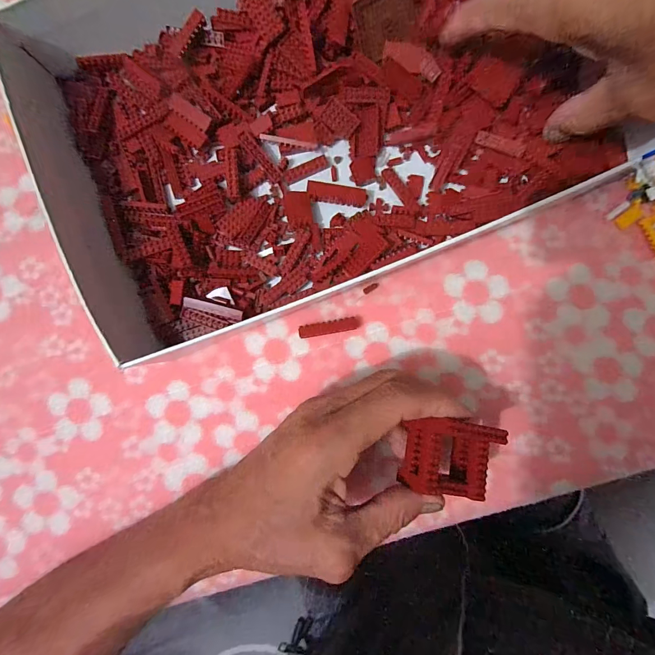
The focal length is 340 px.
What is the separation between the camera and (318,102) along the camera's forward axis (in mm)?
235

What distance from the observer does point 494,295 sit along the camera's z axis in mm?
240

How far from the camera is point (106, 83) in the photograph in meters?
0.245

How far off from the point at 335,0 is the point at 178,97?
0.125 m

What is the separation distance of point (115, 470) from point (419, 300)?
0.243m

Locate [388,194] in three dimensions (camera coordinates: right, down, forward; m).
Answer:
(0.043, -0.093, 0.241)

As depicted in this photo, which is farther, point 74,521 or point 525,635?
point 525,635

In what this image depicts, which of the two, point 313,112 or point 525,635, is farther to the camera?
point 525,635

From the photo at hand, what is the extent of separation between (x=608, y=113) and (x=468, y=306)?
12.3 centimetres

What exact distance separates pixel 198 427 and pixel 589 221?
0.308m

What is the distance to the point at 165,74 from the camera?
0.242 meters

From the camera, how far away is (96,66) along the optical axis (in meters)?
0.244

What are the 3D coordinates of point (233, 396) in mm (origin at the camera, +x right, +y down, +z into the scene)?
(-67, 49, 243)

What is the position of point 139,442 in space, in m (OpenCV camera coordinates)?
(-0.132, 0.081, 0.240)

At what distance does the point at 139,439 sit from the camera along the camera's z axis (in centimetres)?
24.1

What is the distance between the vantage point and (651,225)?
23.2cm

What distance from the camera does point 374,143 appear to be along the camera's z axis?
240mm

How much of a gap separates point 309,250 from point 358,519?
0.543 ft

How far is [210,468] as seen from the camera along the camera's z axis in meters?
0.237

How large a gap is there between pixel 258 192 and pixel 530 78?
192mm
